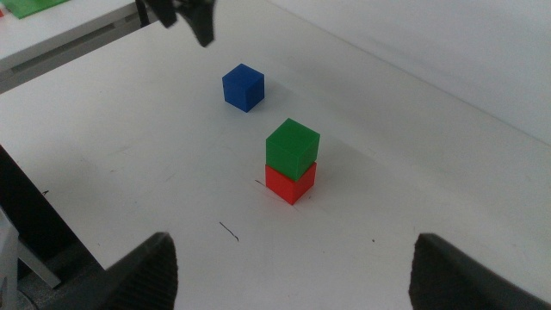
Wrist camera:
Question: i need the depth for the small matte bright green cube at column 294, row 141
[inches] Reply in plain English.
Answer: From the lens, the small matte bright green cube at column 294, row 141 is about 19.1 inches away.

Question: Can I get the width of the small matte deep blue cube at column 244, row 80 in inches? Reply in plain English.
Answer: A grasp on the small matte deep blue cube at column 244, row 80 requires a jaw opening of about 3.1 inches.

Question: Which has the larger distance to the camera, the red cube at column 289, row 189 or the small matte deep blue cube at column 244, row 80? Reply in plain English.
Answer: Comparing the red cube at column 289, row 189 with the small matte deep blue cube at column 244, row 80, the object at greater depth is the small matte deep blue cube.

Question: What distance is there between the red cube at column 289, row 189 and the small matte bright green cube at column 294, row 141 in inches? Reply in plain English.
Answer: Measured in 3D, the distance from the red cube at column 289, row 189 to the small matte bright green cube at column 294, row 141 is 3.0 inches.

